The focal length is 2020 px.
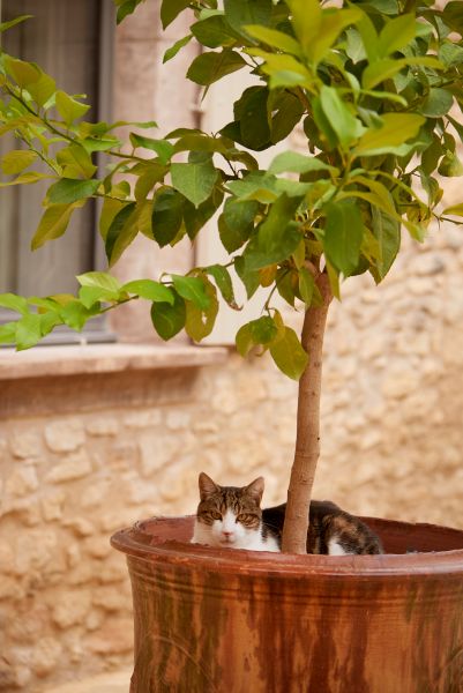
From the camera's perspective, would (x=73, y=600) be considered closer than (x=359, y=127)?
No

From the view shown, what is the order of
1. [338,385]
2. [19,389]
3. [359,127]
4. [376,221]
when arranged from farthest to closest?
[338,385] → [19,389] → [376,221] → [359,127]

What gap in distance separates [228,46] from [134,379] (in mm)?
3376

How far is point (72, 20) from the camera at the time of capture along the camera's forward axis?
6.51m

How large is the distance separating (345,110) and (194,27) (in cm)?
77

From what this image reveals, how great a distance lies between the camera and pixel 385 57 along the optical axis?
2.20 metres

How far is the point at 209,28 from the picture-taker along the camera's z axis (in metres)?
2.80

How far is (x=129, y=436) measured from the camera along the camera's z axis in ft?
20.8

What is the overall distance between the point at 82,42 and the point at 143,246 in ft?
2.27

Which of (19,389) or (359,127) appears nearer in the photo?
(359,127)

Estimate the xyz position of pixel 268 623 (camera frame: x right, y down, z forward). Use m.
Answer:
(0.06, 0.42, 3.06)

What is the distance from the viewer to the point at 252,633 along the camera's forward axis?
121 inches

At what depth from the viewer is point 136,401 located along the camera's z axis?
6.37 metres

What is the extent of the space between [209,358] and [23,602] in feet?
3.67

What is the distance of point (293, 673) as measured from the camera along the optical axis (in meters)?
3.06

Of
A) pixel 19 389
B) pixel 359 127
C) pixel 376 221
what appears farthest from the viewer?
pixel 19 389

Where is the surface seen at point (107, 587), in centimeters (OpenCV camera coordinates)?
(-39, 75, 630)

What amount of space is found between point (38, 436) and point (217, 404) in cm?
102

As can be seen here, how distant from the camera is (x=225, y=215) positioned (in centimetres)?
277

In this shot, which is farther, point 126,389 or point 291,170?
point 126,389

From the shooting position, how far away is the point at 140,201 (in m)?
3.12

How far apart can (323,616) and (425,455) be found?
5242 mm

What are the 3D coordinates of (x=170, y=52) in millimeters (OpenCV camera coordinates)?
(-97, -467, 3204)
